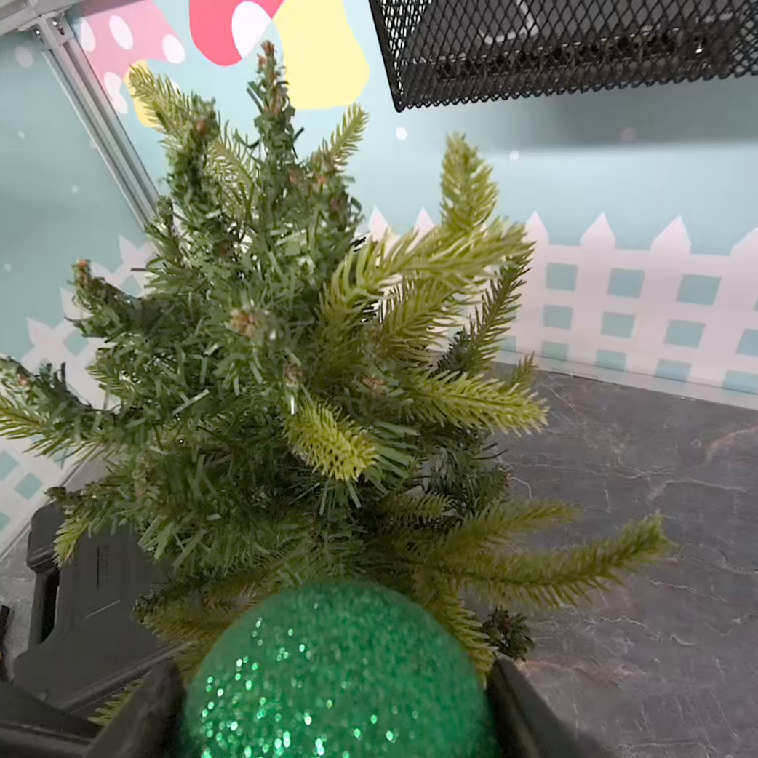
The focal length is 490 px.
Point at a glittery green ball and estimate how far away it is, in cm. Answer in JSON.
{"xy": [333, 725], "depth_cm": 7.0}
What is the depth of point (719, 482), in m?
0.438
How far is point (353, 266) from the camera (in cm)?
14.2
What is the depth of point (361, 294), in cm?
14.2
